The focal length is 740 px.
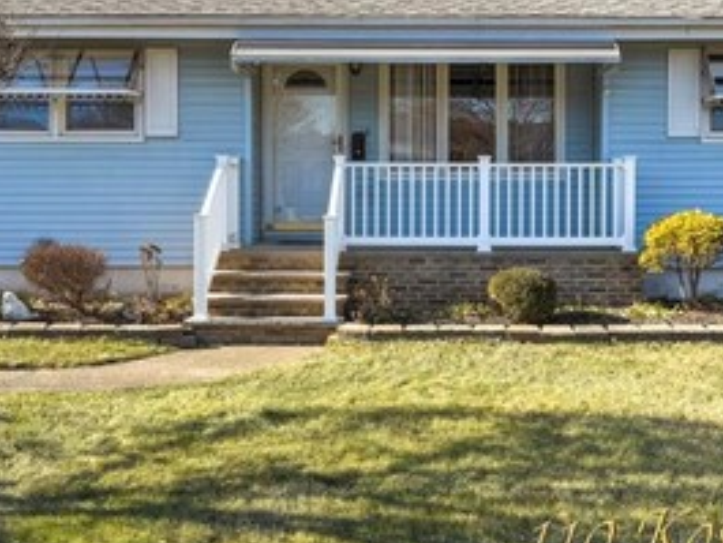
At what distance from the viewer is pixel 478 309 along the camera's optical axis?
7710mm

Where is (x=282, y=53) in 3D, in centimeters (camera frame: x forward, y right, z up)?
(818, -86, 244)

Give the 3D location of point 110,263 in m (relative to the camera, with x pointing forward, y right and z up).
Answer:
(9.18, -2.91, 0.14)

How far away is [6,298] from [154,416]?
3767 mm

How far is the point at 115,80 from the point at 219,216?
2.16m

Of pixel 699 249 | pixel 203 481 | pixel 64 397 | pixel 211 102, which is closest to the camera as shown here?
pixel 203 481

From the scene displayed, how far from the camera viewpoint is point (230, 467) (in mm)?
4148

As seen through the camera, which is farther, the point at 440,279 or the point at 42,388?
the point at 440,279

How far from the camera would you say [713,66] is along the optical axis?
7.97 meters

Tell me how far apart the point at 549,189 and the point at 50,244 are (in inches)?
220

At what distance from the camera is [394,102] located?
30.8 feet

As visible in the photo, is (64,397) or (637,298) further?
(637,298)

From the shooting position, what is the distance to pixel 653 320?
719 cm

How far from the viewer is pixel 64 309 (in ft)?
27.9

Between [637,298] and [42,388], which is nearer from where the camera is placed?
[42,388]

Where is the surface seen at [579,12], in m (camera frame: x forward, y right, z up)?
(8.11, 2.53, 3.01)

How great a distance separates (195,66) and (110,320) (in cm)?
316

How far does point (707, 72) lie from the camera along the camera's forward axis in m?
7.99

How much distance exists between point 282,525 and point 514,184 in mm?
5894

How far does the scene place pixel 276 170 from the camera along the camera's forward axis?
9.62 m

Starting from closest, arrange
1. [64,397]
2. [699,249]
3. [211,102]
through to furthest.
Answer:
[64,397] → [699,249] → [211,102]

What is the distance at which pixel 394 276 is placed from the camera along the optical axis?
26.7 feet
